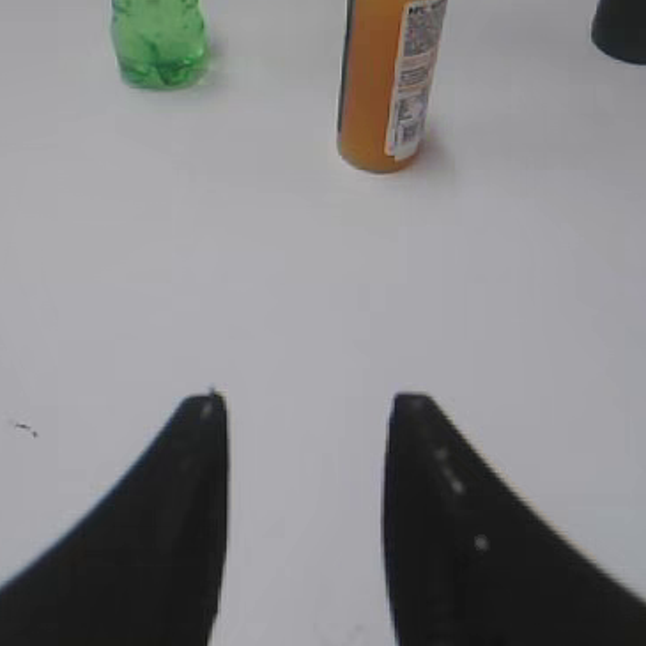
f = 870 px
1. gripper pushed 10 inches where it points... still short of the bottle? Reply YES or NO.
YES
